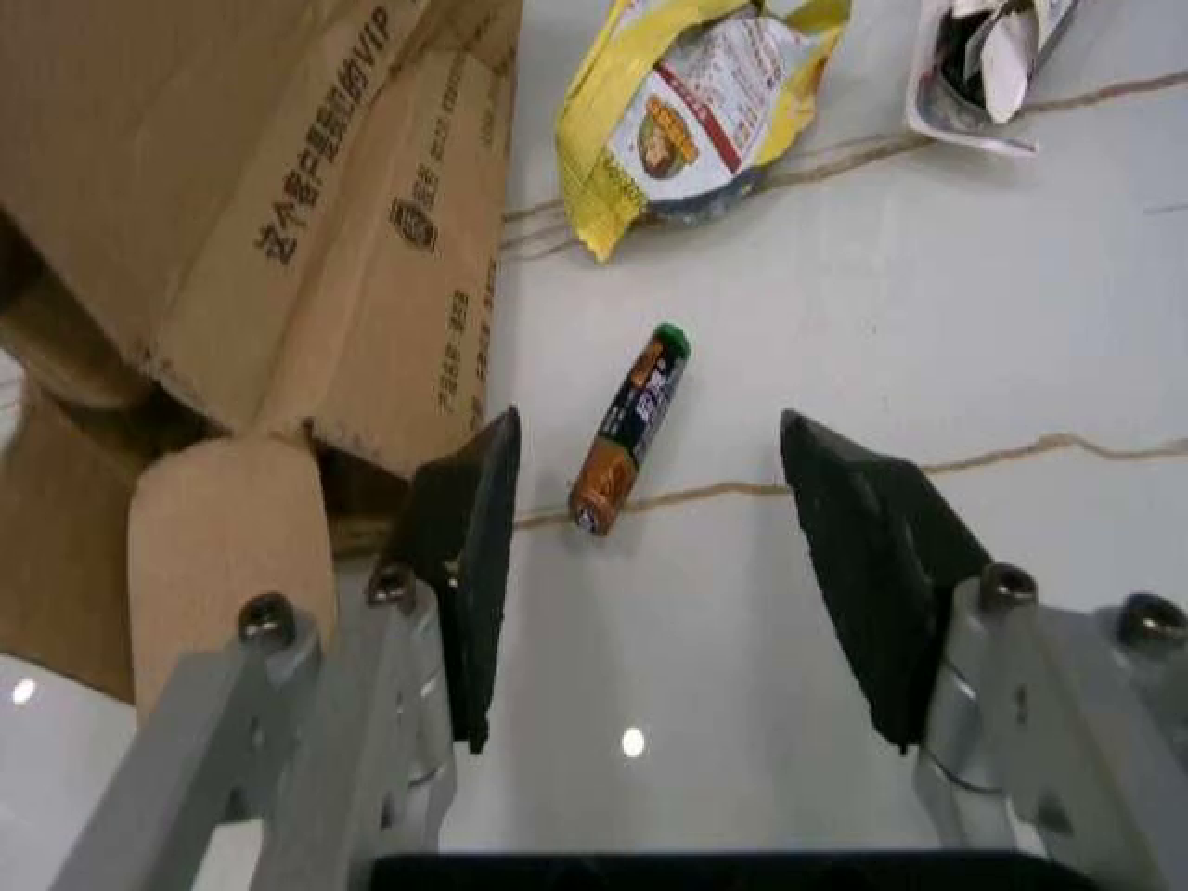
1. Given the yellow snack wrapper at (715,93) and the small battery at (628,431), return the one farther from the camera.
the yellow snack wrapper
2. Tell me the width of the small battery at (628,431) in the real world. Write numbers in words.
eleven millimetres
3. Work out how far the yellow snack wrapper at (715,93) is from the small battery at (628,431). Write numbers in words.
eighty-four millimetres
